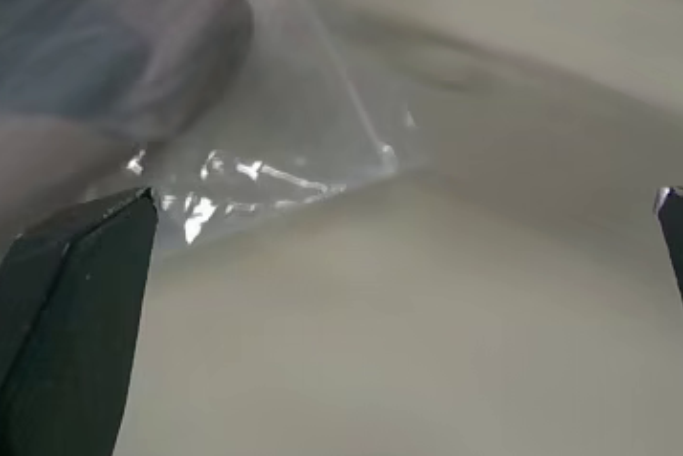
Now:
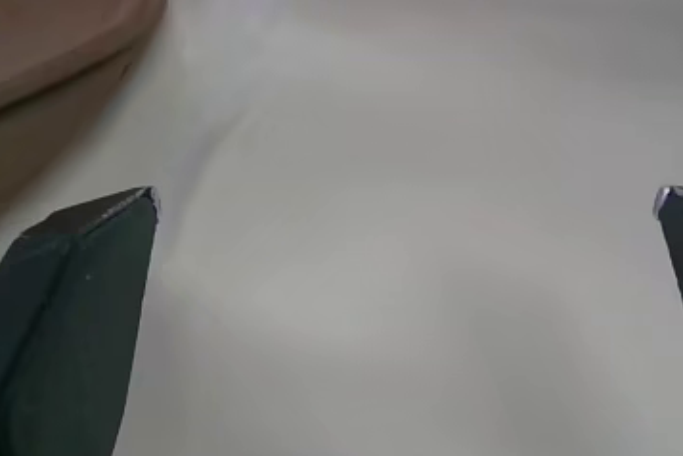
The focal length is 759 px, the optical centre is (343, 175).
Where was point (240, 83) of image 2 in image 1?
[298, 300]
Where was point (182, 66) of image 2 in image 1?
[253, 282]
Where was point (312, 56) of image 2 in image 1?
[352, 281]
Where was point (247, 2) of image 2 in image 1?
[301, 232]
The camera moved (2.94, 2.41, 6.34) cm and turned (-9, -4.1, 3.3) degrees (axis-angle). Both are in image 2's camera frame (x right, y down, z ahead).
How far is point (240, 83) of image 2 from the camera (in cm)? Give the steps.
In image 1: (298, 300)
Lens distortion: small
Corrected for the turn = (298, 300) rotated by (9, 4.1, -3.3) degrees = (356, 180)
Parallax in x = 356 - 240 = 116 px
Pixels from centre = 356 - 343 = 13 px
Depth = (focal length * move right - pixels from centre * move ahead) / parallax = (759 * 2.94 - 13 * 6.34) / 116 = (2231.46 - 82.42) / 116 = 2149.04 / 116 = 18.5 cm
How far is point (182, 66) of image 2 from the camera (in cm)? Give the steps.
In image 1: (253, 282)
Lens distortion: small
Corrected for the turn = (253, 282) rotated by (9, 4.1, -3.3) degrees = (311, 165)
Parallax in x = 311 - 182 = 129 px
Pixels from centre = 311 - 343 = -32 px
Depth = (focal length * move right - pixels from centre * move ahead) / parallax = (759 * 2.94 - (-32) * 6.34) / 129 = (2231.46 - (-202.88)) / 129 = 2434.34 / 129 = 18.9 cm
